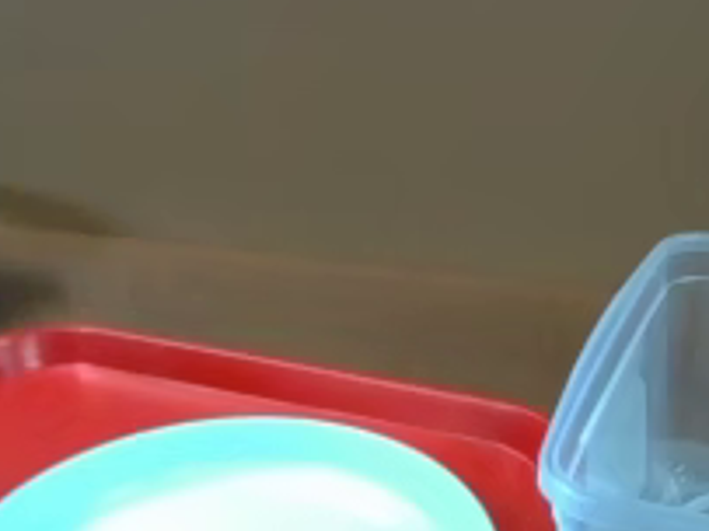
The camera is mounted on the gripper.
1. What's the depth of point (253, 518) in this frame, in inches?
Looks like 16.8 inches.
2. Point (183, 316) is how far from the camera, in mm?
Close to 605 millimetres.
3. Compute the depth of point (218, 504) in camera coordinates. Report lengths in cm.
Point (218, 504) sits about 43.8 centimetres away.
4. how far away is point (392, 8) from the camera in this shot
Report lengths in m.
I'd estimate 0.607 metres.
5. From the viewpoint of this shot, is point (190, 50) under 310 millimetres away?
No.
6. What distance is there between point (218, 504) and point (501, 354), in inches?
~6.9 inches
